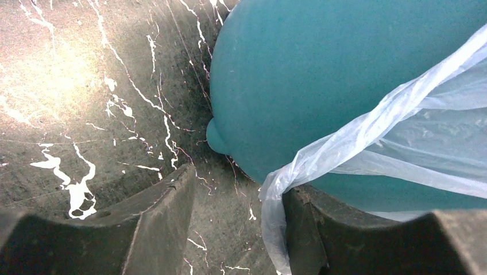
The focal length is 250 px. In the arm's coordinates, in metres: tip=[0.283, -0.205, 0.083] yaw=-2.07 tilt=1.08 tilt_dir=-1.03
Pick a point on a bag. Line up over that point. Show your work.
Bag: pixel (344, 144)
Going straight down, the gripper lands at: (235, 169)
Error right in the image ≈ -0.002 m
Error up in the image ≈ 0.017 m
Image right, in the arm's axes = (cos(yaw), sin(yaw)) = (cos(-2.07), sin(-2.07)) = (-0.479, -0.878)
Image up, in the arm's axes = (-sin(yaw), cos(yaw)) = (0.878, -0.479)
Move = error right × image right + error up × image up = -0.002 × (-0.479, -0.878) + 0.017 × (0.878, -0.479) = (0.016, -0.006) m
Goal = tip + move = (0.283, -0.205) + (0.016, -0.006) = (0.299, -0.211) m
Length of the move = √(0.016² + (-0.006)²) = 0.017 m
Already lined up (within 0.02 m)? 0.017 < 0.02, so yes
